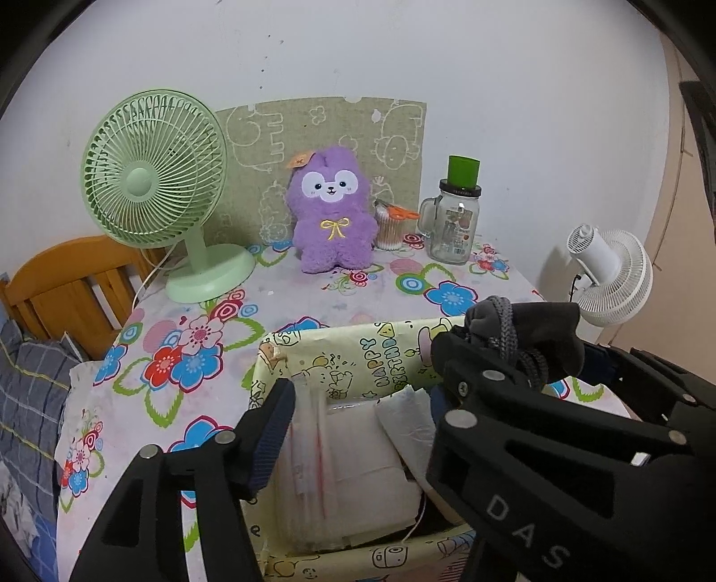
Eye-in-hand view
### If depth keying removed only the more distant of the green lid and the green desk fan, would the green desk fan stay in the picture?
yes

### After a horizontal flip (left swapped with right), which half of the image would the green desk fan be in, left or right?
right

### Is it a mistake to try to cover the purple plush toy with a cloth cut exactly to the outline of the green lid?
yes

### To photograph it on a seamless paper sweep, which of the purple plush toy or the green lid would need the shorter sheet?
the green lid

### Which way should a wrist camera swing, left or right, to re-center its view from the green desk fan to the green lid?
right

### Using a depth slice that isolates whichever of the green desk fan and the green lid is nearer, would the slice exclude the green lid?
yes

